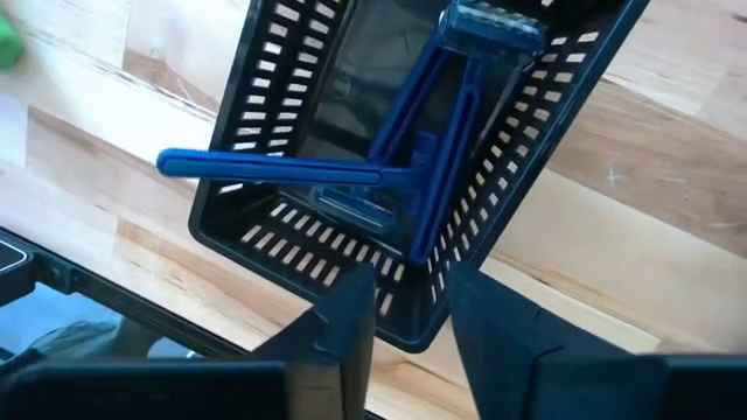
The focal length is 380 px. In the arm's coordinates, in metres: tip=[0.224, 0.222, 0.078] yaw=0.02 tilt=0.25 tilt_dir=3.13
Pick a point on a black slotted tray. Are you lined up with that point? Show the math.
Black slotted tray: at (364, 252)
Spot straight below the gripper: (441, 200)
Offset right in the image ≈ -0.038 m
Offset up in the image ≈ -0.030 m
Image right, in the arm's axes = (cos(yaw), sin(yaw)) = (cos(0.02), sin(0.02)) = (1.000, 0.020)
Image up, in the arm's axes = (-sin(yaw), cos(yaw)) = (-0.020, 1.000)
Move = offset right · image right + offset up · image up = -0.038 · (1.000, 0.020) + (-0.030) · (-0.020, 1.000) = (-0.037, -0.031) m
Target = tip + move = (0.224, 0.222) + (-0.037, -0.031) = (0.187, 0.191) m
Length of the move = √((-0.037)² + (-0.031)²) = 0.048 m
Lined up (within 0.02 m)? 0.048 ≥ 0.02, so no
